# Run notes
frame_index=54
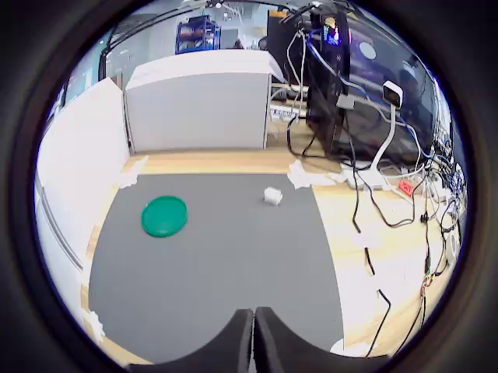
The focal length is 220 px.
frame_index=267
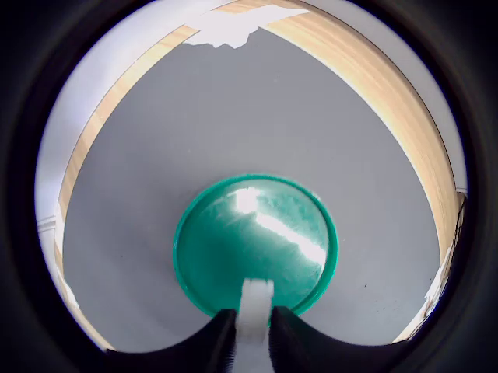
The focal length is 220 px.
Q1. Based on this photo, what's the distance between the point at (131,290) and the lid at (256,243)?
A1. 3.7 in

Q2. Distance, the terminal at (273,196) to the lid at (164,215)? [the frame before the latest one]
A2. 7.2 in

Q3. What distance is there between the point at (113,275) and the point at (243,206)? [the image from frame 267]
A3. 4.3 in

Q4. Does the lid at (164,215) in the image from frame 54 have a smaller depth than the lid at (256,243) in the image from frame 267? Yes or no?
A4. no

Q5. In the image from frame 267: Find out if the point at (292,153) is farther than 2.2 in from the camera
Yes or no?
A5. yes

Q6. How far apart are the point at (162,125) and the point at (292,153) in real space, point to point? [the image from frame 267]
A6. 2.9 in

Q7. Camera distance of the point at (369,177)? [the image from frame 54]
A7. 16.4 in

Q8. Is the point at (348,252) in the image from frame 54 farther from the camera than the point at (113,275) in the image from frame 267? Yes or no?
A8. yes

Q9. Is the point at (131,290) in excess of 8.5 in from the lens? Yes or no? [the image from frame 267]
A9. no

